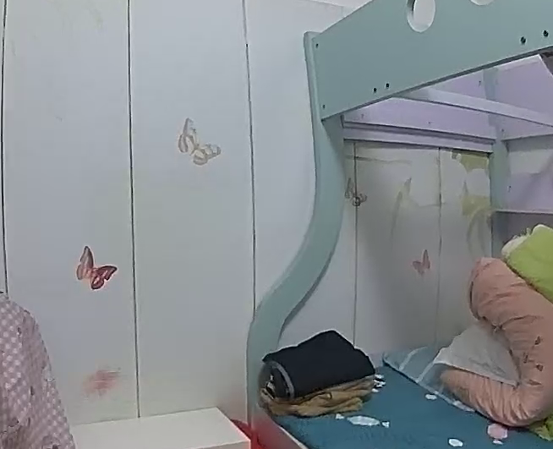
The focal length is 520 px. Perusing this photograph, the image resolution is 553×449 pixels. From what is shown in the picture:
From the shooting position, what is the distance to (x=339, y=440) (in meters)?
1.321

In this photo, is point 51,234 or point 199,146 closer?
point 51,234

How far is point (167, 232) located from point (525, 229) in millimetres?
1439

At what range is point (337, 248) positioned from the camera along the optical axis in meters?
1.850

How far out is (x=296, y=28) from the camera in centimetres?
181.0

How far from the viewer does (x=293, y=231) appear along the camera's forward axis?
1.786m

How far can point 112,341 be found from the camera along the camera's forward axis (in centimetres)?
153.9

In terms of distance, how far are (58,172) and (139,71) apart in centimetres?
41.4

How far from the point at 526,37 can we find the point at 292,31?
101.6 centimetres

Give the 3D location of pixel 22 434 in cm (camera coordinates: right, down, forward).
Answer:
(-54.2, 45.0, 97.0)

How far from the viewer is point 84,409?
149.3 centimetres

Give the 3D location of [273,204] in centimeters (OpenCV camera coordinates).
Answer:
(-0.9, -6.8, 175.8)

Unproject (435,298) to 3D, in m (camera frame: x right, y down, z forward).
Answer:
(0.649, 0.270, 2.034)

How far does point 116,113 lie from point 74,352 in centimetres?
75.7

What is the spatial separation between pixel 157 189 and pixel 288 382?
0.708 metres

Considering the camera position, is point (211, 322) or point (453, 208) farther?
point (453, 208)

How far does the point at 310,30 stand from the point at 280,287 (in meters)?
0.931

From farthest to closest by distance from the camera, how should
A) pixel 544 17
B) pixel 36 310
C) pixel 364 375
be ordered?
pixel 364 375
pixel 36 310
pixel 544 17

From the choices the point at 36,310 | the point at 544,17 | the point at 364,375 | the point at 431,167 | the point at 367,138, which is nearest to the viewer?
the point at 544,17

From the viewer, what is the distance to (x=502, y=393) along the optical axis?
1.412 metres

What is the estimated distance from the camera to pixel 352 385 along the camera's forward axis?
1.570 meters

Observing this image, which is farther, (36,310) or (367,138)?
(367,138)

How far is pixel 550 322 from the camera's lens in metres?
1.356
